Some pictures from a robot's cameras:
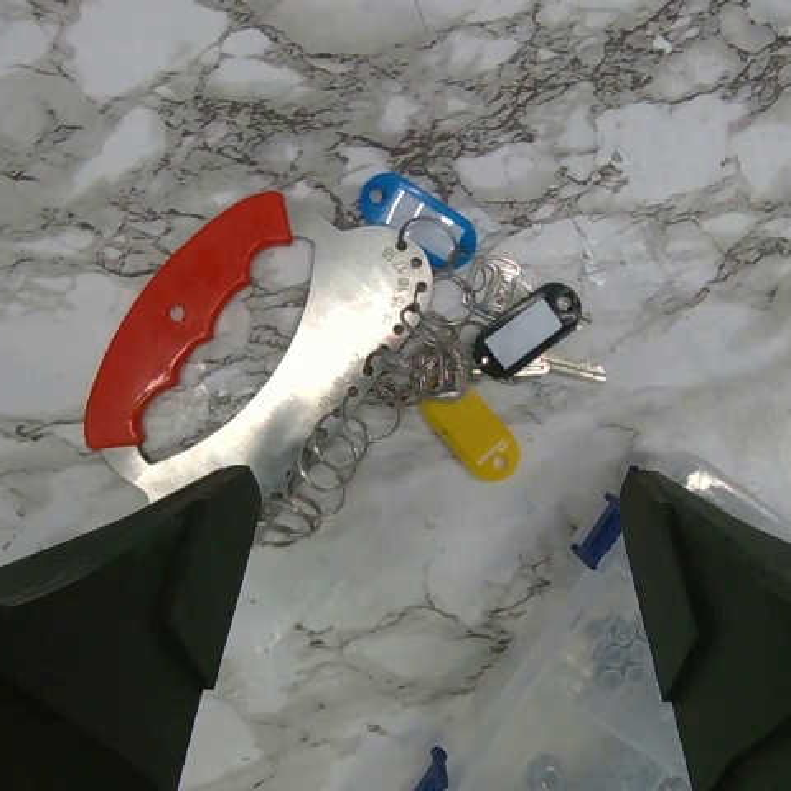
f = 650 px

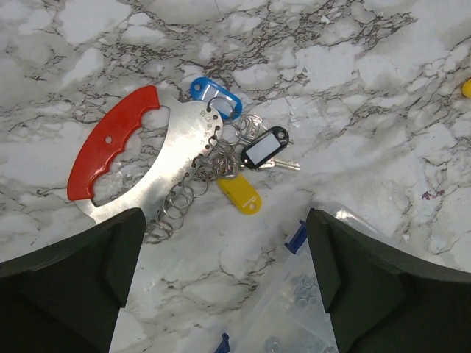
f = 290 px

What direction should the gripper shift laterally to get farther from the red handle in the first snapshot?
Right.
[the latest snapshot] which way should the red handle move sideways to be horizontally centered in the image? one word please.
Right.
